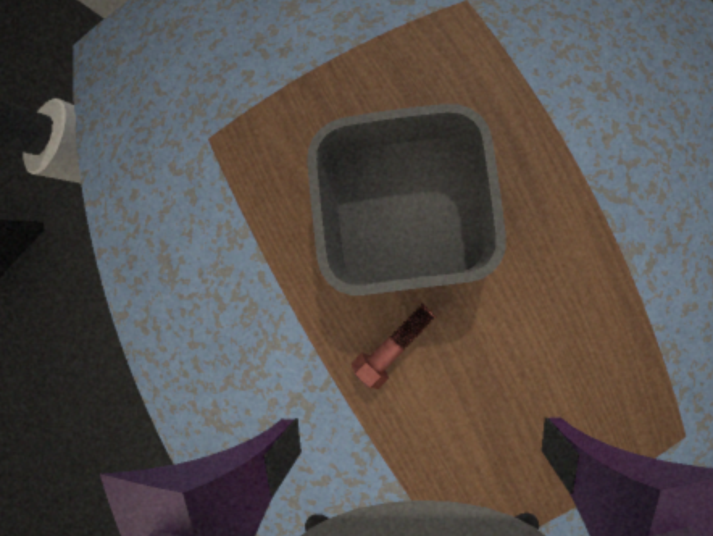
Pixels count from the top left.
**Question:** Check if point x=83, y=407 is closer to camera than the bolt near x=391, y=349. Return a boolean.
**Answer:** false

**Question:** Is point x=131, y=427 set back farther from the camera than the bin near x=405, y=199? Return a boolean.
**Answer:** true

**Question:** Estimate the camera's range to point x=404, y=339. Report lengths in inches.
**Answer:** 11.0 in

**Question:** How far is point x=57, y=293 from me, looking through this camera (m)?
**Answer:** 1.301 m

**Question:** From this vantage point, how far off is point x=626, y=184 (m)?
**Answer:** 0.265 m

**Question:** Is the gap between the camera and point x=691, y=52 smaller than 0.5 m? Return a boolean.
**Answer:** true

